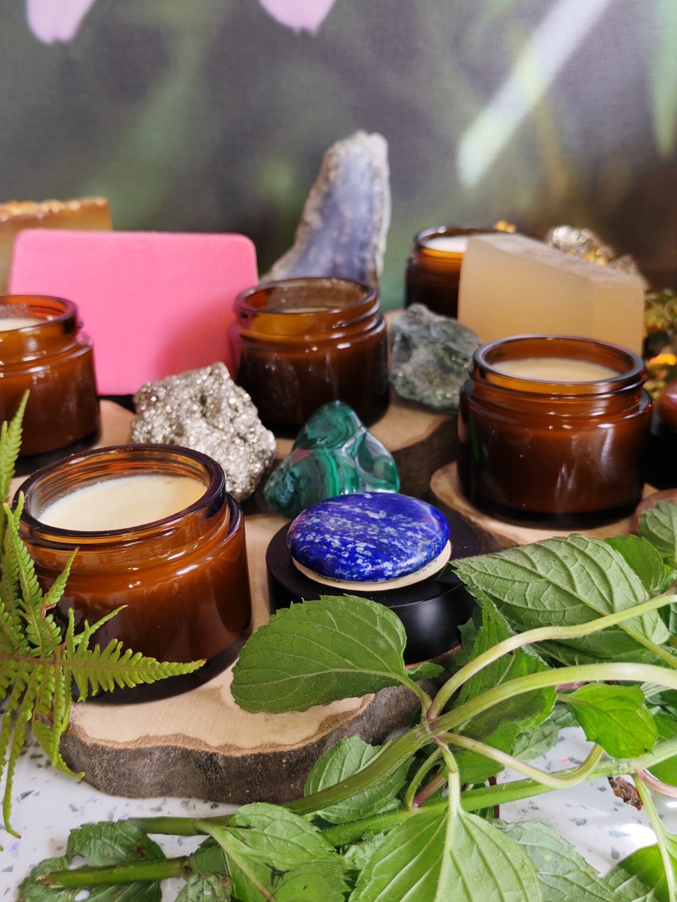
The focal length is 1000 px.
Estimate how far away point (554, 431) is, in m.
0.285
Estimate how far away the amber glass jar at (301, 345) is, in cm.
36.2
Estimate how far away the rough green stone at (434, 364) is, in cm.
35.6
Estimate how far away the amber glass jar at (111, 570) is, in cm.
25.1
